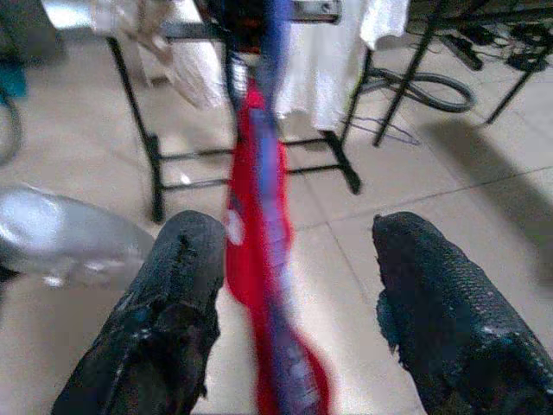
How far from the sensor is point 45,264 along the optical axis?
1.222 feet

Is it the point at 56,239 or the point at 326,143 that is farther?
the point at 326,143

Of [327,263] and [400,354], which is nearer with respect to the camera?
[400,354]

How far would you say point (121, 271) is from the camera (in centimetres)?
46.4

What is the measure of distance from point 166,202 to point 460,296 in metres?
1.118

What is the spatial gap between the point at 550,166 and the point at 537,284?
21.82 inches

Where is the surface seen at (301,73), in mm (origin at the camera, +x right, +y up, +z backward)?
(74, 380, -1013)

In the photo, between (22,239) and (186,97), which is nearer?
(22,239)

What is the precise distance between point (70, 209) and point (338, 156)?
96.9cm

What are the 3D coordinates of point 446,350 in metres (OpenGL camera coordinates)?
(0.031, -0.026, -0.063)

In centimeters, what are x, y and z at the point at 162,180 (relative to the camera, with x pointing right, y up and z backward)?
(-37.9, 7.9, -115.0)

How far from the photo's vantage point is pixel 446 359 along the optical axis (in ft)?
0.206

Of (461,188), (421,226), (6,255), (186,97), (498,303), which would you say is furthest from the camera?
(461,188)

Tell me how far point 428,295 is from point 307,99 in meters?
1.060

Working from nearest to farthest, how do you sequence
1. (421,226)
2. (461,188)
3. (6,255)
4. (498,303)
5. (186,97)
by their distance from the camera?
(498,303) → (421,226) → (6,255) → (186,97) → (461,188)

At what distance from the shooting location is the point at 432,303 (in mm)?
67

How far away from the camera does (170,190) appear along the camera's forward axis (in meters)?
1.143

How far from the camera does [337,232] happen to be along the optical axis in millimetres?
1073

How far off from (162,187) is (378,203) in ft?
2.335

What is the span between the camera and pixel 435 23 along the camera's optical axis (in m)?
0.945

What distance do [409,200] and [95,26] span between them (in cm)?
100.2

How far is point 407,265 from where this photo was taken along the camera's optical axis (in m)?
0.078

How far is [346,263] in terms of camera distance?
101.5 cm
